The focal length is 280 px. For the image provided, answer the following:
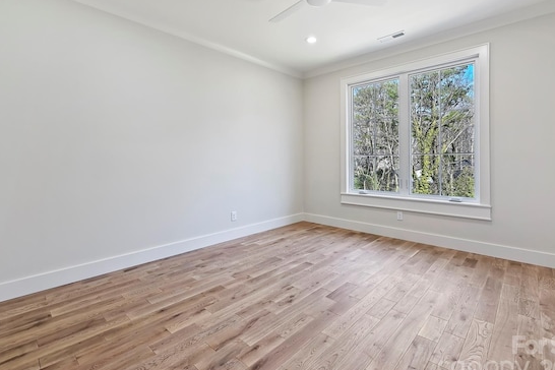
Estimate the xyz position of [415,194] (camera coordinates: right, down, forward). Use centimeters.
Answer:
(197, 13, 383)

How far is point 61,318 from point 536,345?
10.5ft

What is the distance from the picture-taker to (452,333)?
5.78 feet

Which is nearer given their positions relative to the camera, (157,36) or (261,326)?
(261,326)

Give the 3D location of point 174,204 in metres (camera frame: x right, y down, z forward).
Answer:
(-1.25, 0.24, 3.45)

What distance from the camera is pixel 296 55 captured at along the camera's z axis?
4.13 meters

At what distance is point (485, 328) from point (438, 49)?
3.23m

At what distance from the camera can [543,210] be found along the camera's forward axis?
2.77m

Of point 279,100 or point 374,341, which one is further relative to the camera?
point 279,100

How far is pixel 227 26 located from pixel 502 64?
3165 mm

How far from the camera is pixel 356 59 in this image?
4.20m

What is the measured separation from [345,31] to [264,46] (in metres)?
1.11

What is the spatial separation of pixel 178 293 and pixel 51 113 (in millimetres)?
1977

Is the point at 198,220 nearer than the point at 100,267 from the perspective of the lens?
No

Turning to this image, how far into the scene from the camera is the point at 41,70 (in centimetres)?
253

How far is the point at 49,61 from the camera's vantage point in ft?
8.43

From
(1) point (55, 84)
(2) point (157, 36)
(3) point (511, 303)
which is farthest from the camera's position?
(2) point (157, 36)

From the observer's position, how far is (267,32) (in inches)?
132

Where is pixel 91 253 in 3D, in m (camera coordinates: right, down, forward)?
(-1.83, 0.67, 2.86)

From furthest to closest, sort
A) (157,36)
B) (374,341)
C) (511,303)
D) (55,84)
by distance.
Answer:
1. (157,36)
2. (55,84)
3. (511,303)
4. (374,341)

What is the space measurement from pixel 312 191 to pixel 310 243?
147 centimetres

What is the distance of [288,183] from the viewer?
193 inches

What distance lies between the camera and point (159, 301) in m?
2.35
